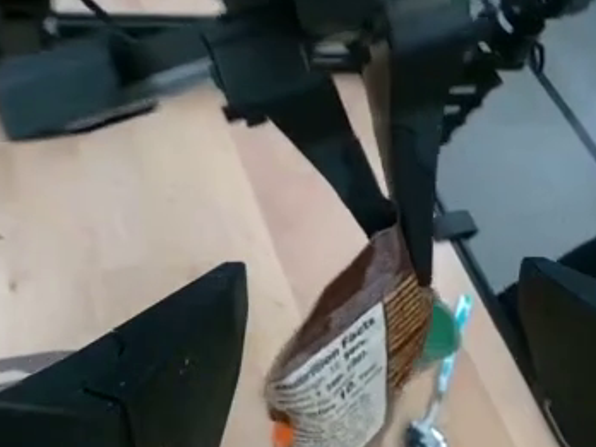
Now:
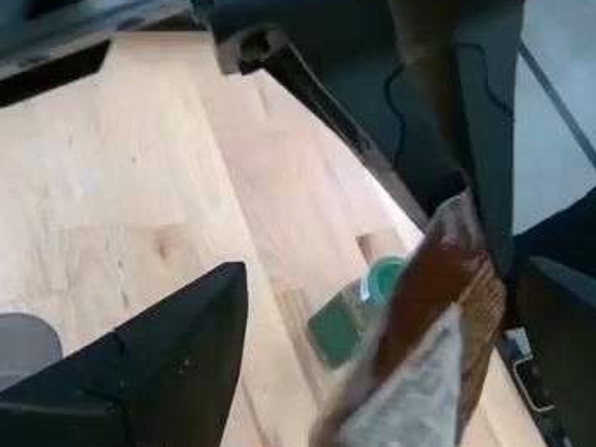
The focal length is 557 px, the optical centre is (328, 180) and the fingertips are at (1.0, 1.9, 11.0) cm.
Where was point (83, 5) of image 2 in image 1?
[147, 81]
